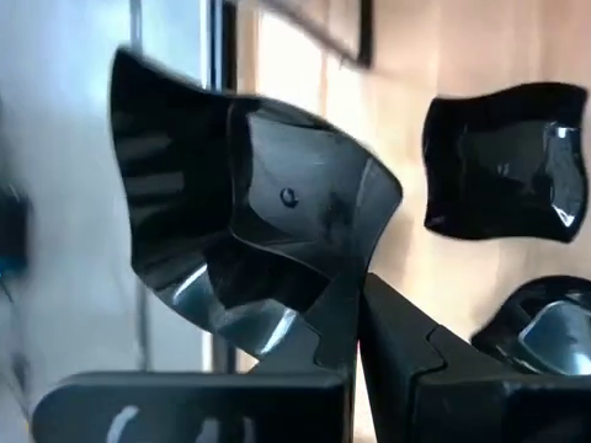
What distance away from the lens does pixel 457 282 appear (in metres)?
0.277

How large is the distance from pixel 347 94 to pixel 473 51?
97 mm

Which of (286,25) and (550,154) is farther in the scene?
(286,25)

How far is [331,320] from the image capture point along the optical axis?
0.246 ft

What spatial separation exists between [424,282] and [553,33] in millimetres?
184

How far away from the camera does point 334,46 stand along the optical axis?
0.321 meters

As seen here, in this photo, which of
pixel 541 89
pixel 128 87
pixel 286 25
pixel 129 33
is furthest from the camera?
pixel 129 33

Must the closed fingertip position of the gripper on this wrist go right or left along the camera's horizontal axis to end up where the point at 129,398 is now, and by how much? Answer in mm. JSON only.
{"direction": "left", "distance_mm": 33}

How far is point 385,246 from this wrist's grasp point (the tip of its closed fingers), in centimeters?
20.4

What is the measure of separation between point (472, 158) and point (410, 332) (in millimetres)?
229

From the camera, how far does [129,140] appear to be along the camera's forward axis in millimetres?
140

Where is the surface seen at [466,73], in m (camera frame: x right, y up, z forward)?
(0.118, 0.103, 0.267)

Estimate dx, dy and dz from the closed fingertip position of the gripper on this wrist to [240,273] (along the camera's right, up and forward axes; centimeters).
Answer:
(-4.1, -0.1, 5.6)

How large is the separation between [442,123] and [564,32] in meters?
0.089

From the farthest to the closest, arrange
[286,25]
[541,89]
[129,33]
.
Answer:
[129,33] > [286,25] > [541,89]

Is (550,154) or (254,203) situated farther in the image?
(550,154)

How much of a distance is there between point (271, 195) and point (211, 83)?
26.5cm

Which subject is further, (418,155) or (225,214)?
(418,155)

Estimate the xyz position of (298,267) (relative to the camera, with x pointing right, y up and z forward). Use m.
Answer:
(0.002, -0.018, 0.157)

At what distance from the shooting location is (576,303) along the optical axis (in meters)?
0.219

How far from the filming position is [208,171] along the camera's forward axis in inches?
6.27

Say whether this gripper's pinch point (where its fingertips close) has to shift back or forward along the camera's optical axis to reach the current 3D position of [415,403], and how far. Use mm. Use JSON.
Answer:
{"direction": "back", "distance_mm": 47}

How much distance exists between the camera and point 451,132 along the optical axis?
271 mm

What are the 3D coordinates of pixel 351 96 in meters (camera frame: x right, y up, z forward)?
(0.045, 0.099, 0.314)

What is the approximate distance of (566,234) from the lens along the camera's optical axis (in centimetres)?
23.6

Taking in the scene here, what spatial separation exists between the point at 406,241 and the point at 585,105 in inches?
5.65

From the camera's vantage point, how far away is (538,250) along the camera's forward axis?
0.807 ft
